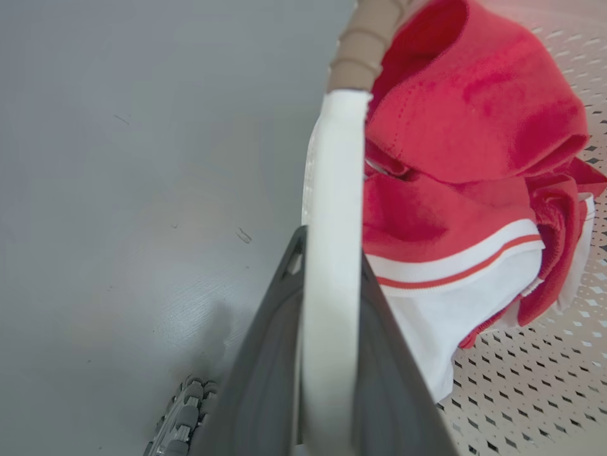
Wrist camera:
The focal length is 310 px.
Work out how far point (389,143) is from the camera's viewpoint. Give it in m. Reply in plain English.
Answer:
From the viewpoint of this photo, point (389,143) is 0.116 m away.
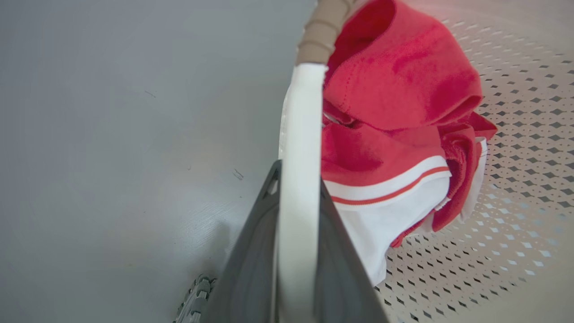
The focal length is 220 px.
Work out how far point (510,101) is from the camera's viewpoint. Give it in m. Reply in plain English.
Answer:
From the viewpoint of this photo, point (510,101) is 0.209 m away.
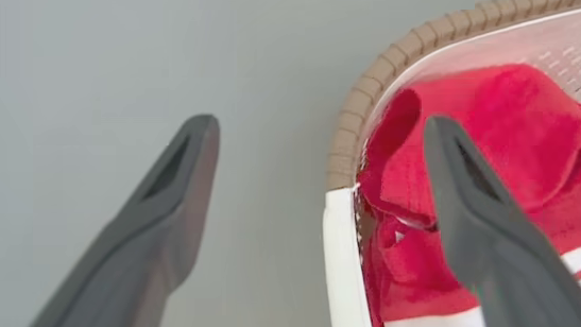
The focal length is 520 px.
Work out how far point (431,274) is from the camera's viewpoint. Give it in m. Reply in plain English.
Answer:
From the viewpoint of this photo, point (431,274) is 0.208 m away.
